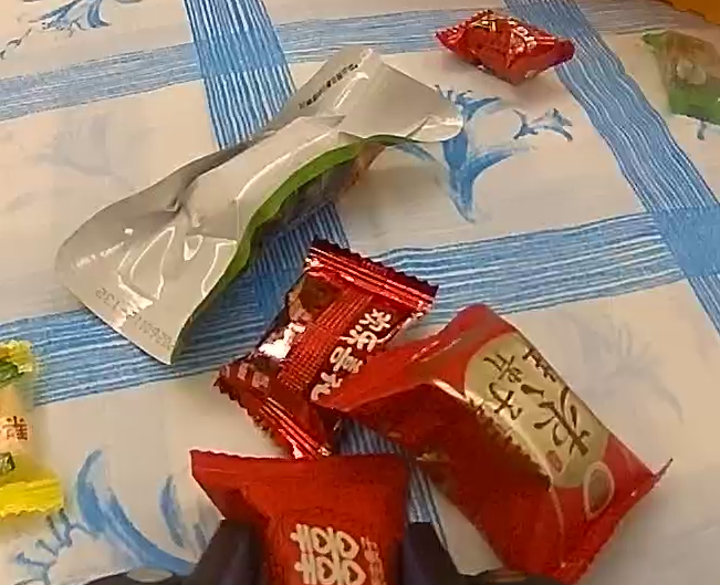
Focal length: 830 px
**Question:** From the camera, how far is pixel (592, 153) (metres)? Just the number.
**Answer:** 0.258

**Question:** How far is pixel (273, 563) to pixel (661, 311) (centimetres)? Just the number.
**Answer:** 13.6

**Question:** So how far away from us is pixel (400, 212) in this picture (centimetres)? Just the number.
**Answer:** 23.7

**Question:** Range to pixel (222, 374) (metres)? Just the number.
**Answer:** 0.196

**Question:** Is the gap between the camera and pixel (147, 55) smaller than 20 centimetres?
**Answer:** No

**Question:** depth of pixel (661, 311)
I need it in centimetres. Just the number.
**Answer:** 22.0

